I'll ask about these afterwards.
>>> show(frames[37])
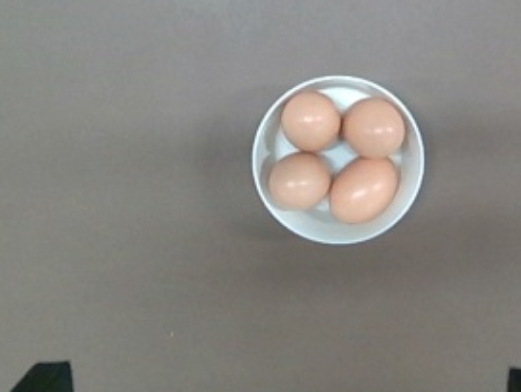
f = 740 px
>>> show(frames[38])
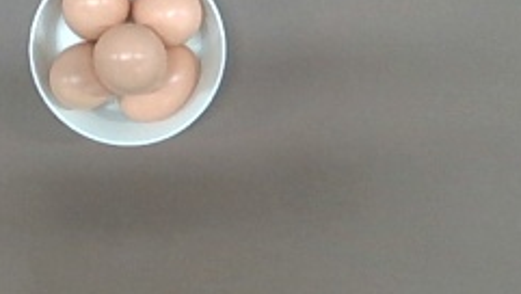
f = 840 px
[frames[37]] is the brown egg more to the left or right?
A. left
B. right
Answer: B
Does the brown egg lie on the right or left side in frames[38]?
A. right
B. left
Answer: B
